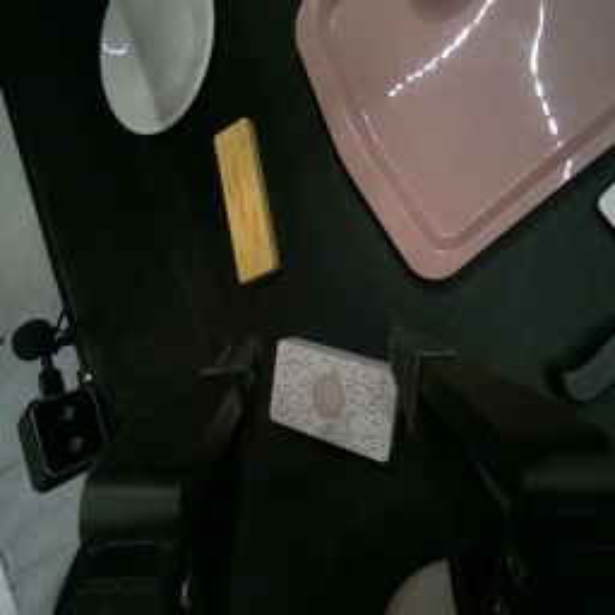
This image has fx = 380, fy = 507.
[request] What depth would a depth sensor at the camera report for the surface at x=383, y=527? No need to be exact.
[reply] ~21cm
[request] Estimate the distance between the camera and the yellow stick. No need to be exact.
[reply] ~23cm
